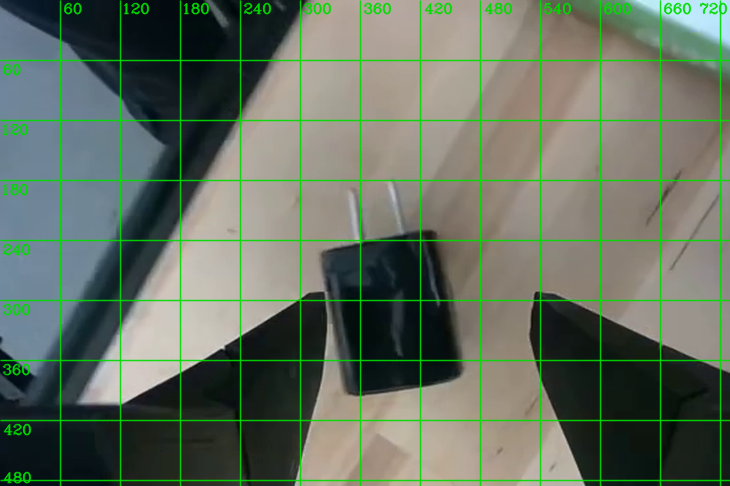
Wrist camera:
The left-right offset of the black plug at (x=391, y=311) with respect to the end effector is 1.1 cm to the left.
